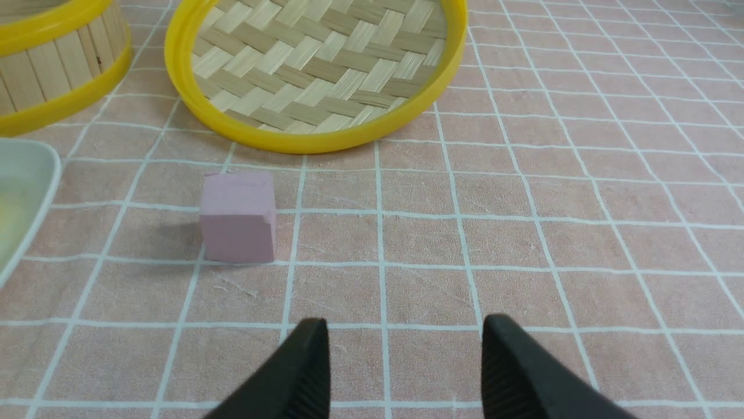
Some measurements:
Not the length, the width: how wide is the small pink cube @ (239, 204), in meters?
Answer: 0.036
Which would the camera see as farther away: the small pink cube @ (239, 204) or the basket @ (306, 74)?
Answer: basket
